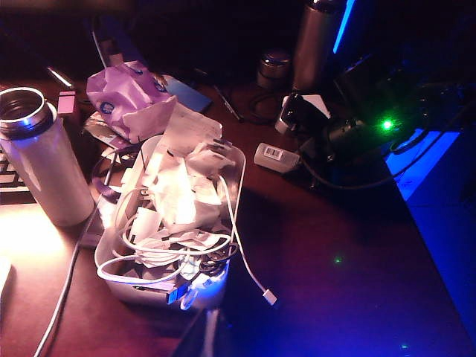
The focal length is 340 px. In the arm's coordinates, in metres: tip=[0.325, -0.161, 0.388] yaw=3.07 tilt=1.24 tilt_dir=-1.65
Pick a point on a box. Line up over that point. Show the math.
Box: at (240, 168)
Spot straight below the gripper: below the picture
Error right in the picture ≈ 0.011 m
Error up in the picture ≈ 0.312 m
Picture right, in the arm's axes = (cos(yaw), sin(yaw)) = (cos(3.07), sin(3.07)) = (-0.997, 0.072)
Picture up, in the arm's axes = (-sin(yaw), cos(yaw)) = (-0.072, -0.997)
Move = error right · picture right + error up · picture up = 0.011 · (-0.997, 0.072) + 0.312 · (-0.072, -0.997) = (-0.033, -0.310) m
Goal = tip + move = (0.325, -0.161) + (-0.033, -0.310) = (0.292, -0.471) m
Length of the move = √((-0.033)² + (-0.310)²) = 0.312 m
Already lined up (within 0.02 m)? 0.312 ≥ 0.02, so no
